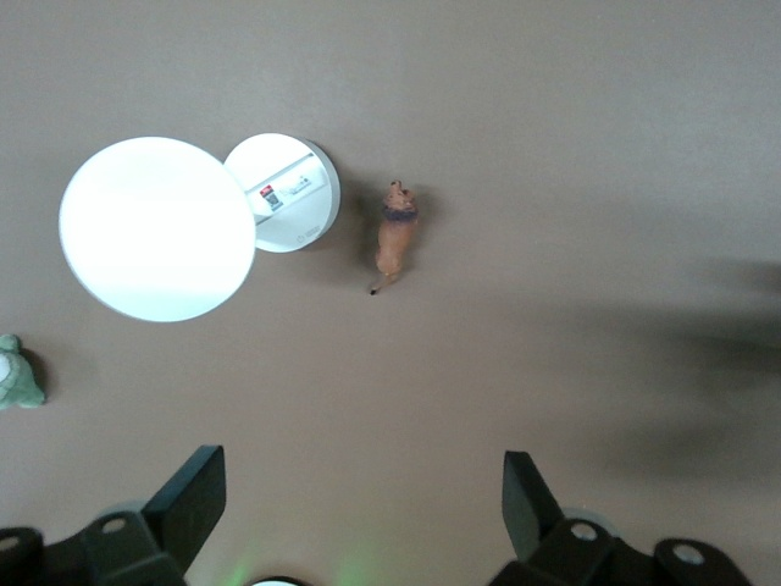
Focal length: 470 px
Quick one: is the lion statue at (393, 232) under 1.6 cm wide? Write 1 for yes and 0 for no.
0
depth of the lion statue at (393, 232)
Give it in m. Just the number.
0.442
